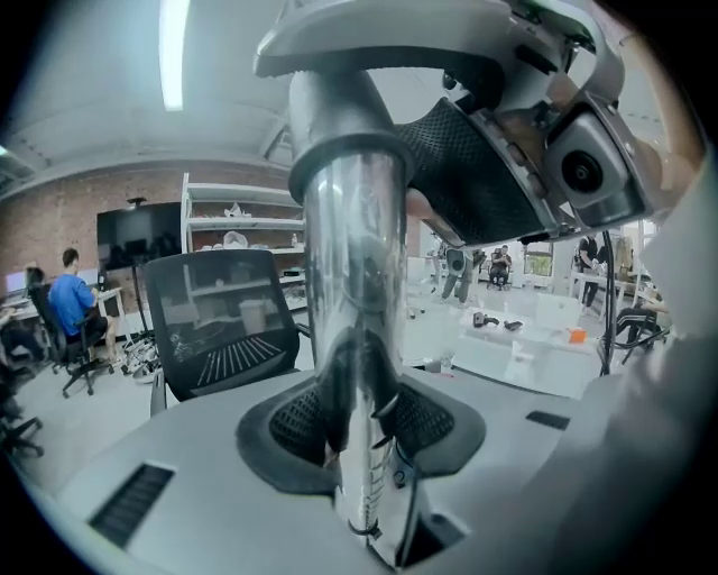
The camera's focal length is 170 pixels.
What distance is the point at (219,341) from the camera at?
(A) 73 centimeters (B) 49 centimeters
B
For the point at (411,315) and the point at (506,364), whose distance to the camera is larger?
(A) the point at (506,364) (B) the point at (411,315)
B
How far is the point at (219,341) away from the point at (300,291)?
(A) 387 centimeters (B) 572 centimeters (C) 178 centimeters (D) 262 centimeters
D
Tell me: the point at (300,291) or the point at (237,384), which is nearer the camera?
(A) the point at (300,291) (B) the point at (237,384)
B
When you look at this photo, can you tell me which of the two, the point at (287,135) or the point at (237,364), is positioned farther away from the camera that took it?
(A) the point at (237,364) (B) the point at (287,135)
B
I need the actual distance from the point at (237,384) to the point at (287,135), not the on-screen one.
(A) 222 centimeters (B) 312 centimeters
B
